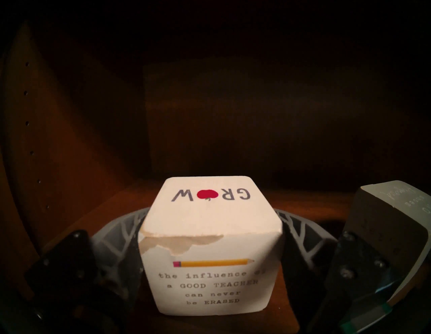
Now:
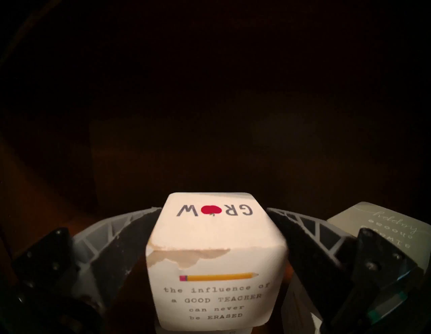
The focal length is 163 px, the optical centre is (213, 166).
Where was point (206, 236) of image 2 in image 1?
moved
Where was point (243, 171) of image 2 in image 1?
[338, 119]
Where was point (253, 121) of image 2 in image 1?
[348, 66]
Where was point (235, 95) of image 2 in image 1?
[330, 38]
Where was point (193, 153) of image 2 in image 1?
[284, 99]
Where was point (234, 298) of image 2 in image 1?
moved
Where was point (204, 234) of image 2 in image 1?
moved
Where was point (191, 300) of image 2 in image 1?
moved
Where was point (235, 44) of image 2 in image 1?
out of view
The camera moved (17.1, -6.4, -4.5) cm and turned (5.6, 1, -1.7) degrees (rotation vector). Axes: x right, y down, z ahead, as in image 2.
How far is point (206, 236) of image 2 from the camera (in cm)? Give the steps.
Same point in image 1: it moved, so can't triangulate
Depth by eye ≈ 8.5 cm
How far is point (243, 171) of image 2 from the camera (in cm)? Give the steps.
Same point in image 1: (338, 119)
Lens distortion: too large to triangulate
Depth by eye ≈ 33.6 cm
